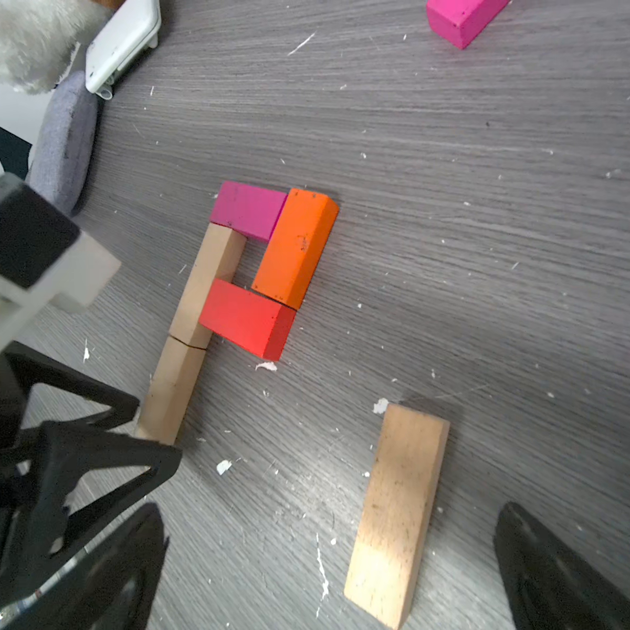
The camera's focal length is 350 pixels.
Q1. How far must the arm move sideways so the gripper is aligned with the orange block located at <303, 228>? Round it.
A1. left by 0.02 m

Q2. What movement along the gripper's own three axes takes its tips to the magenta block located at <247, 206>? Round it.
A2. left by 0.06 m, up by 0.05 m, forward by 0.16 m

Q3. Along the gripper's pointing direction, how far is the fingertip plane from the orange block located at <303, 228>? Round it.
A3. approximately 0.13 m

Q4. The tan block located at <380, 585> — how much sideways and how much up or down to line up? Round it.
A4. right by 0.02 m, down by 0.06 m

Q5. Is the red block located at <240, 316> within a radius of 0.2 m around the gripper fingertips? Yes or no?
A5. yes

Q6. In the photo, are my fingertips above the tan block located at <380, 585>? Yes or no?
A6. yes

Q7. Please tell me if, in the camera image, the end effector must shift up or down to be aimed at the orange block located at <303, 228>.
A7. up

